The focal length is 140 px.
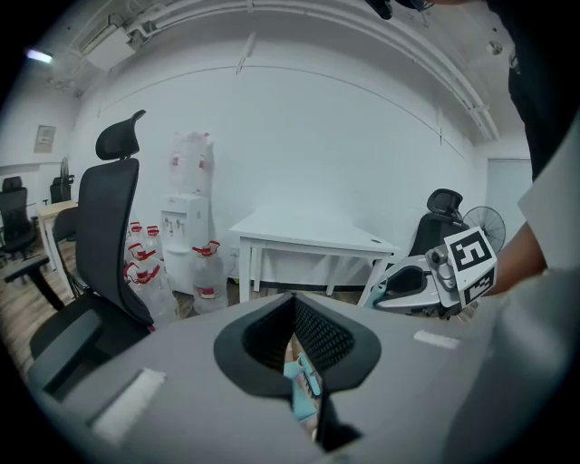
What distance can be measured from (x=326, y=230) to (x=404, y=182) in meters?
1.11

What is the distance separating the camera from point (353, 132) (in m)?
0.98

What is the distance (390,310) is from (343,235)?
62.8 centimetres

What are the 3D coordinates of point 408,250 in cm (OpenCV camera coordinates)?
(140.9, 26.5, 133.7)

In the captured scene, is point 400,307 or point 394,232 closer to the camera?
point 400,307

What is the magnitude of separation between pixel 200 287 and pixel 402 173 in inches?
80.25

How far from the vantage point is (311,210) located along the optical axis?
1143 millimetres

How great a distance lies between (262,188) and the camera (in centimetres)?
107.3

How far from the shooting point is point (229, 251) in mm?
1196

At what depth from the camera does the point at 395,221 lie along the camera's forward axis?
122.3 centimetres

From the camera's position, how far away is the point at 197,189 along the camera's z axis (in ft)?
3.02

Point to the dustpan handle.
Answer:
(301, 401)

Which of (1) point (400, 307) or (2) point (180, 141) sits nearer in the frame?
(1) point (400, 307)

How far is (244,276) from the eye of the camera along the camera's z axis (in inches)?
25.33

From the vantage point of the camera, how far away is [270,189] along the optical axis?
1.08m

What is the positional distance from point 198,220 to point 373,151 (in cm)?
159.9

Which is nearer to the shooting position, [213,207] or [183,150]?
[183,150]

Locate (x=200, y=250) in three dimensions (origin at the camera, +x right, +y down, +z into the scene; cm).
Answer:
(-61.0, 14.9, 82.1)
